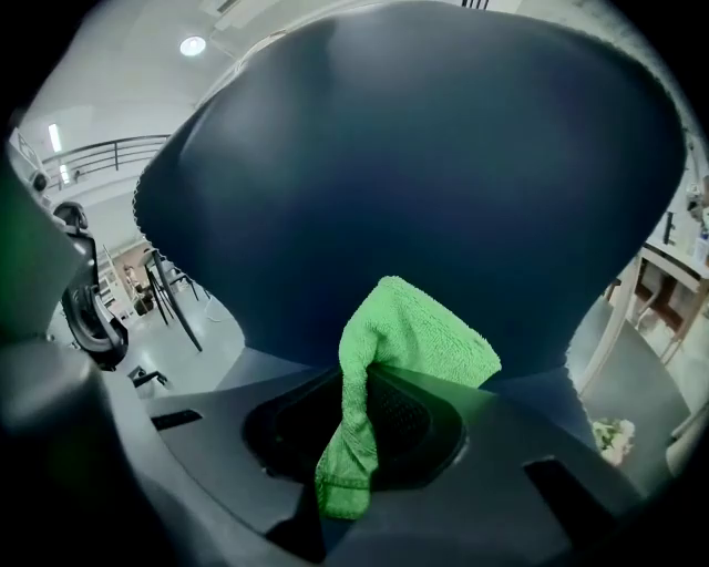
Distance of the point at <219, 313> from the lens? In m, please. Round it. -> 1.30m
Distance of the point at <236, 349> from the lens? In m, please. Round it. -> 0.84m
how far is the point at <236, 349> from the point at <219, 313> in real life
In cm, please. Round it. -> 74cm
